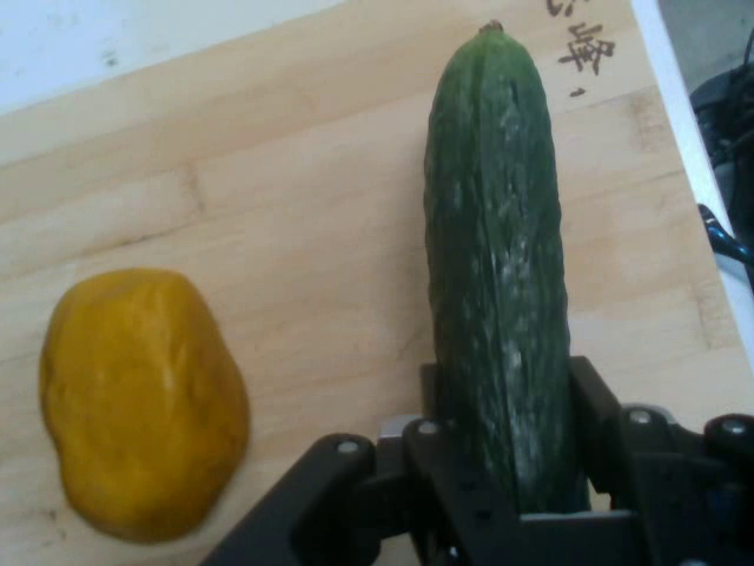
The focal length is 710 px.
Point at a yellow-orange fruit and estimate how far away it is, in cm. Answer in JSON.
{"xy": [141, 401], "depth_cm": 22.4}
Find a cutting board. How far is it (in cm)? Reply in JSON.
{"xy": [319, 236], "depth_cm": 27.3}
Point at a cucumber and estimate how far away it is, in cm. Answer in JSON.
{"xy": [501, 271], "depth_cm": 16.5}
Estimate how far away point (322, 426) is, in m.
0.27
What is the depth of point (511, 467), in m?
0.15
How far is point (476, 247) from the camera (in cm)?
16.8
